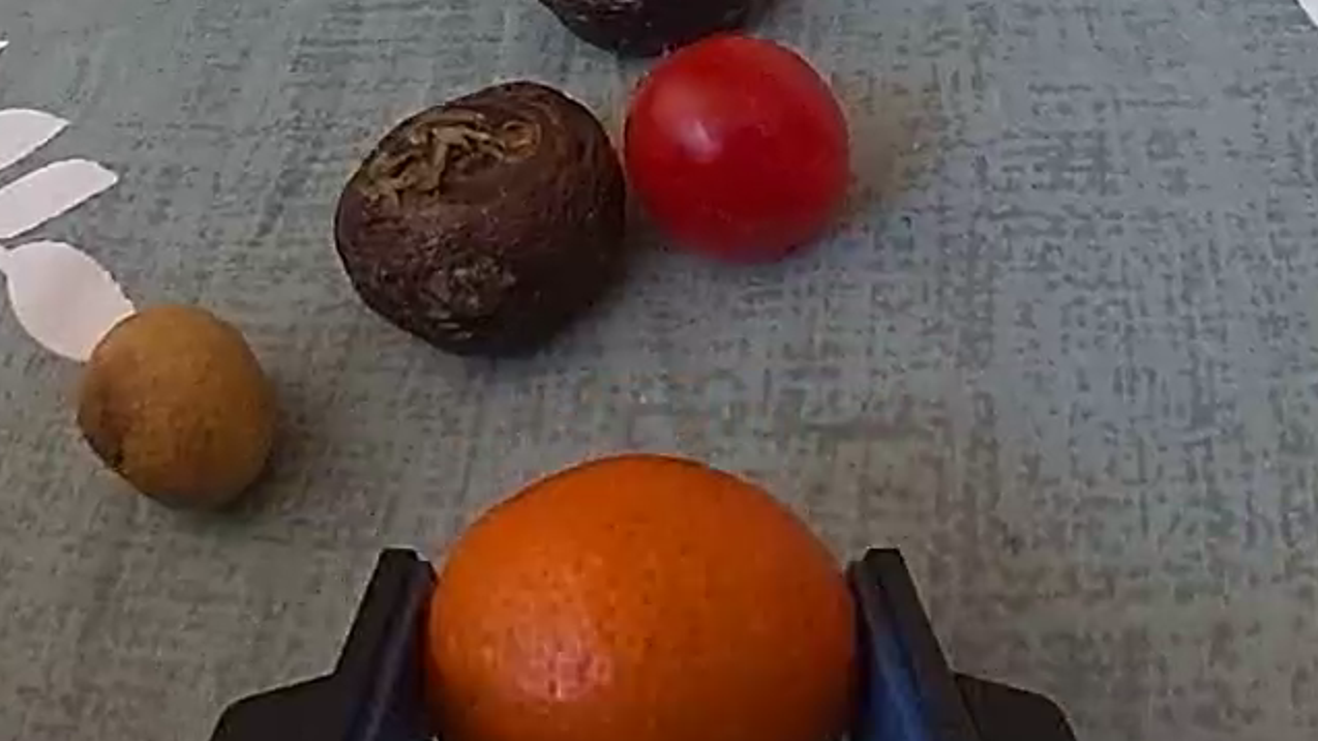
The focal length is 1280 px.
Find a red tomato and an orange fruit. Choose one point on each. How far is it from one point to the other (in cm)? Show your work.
Red tomato: pixel (729, 141), depth ~ 15.8 cm
Orange fruit: pixel (638, 636), depth ~ 10.0 cm
Offset in the image plane ~ 4.7 cm
Depth offset = 15.8 - 10.0 = 5.8 cm
Distance = sqrt(offset in the image plane**2 + depth offset**2) = sqrt(4.7**2 + 5.8**2) = 7.5 cm
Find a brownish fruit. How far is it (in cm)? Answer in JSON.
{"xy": [178, 402], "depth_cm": 14.9}
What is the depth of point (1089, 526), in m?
0.136
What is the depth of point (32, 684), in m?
0.149
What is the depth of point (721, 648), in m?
0.100
